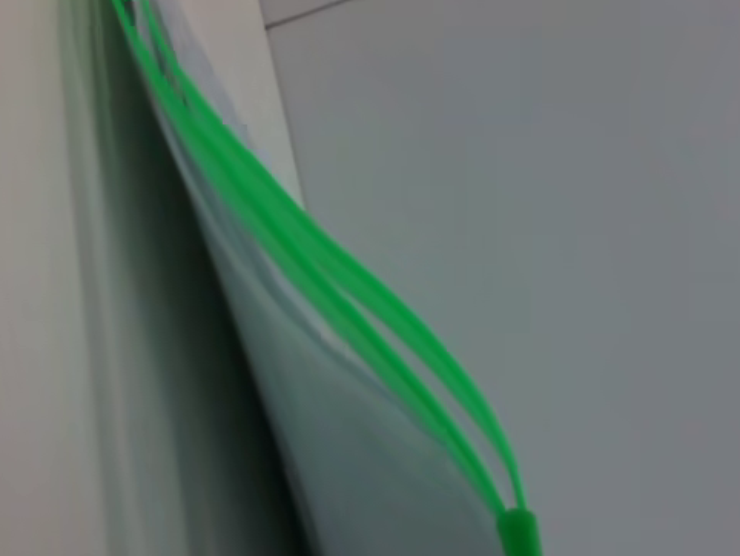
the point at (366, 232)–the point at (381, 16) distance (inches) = 6
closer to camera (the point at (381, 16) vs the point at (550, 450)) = point at (550, 450)
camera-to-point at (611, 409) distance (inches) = 17
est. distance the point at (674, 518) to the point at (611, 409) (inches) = 2
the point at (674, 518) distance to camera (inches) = 16
